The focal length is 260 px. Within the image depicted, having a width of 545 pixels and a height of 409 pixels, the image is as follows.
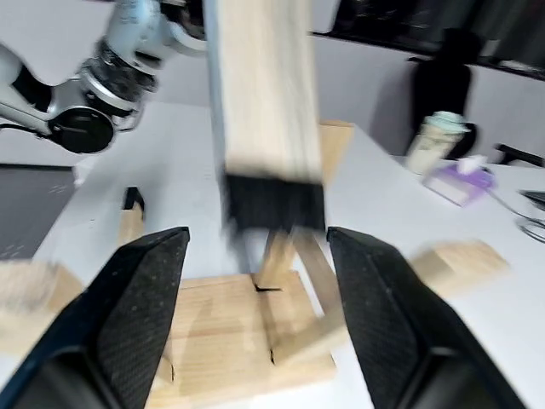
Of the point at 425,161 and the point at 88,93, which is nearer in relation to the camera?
the point at 88,93

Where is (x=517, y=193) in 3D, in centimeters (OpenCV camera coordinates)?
(66.2, -6.7, 68.3)

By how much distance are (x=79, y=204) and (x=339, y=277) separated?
46.8 centimetres

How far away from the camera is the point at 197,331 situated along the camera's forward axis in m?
0.268

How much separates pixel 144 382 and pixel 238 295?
0.793ft

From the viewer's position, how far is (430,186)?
0.638 meters

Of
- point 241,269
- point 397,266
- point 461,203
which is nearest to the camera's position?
point 397,266

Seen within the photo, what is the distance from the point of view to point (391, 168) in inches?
27.47

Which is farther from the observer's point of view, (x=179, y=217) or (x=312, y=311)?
(x=179, y=217)

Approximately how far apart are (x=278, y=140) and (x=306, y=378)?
234mm

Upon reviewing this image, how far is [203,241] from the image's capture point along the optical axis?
0.395m

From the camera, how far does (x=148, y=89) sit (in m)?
0.311

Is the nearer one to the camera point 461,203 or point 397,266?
point 397,266

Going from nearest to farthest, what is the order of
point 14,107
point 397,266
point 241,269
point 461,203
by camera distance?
point 397,266 → point 14,107 → point 241,269 → point 461,203

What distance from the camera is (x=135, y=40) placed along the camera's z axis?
0.249 metres

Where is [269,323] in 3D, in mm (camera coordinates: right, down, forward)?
(1, 115, 285)

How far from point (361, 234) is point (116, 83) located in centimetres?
30.7

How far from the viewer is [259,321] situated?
285 mm

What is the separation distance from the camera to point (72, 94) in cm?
27.2

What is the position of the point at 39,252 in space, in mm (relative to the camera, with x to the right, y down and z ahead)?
(-304, 45, 343)

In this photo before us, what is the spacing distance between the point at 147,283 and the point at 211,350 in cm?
21.8

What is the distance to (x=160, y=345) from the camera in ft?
0.259

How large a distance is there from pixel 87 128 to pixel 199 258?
0.673 feet
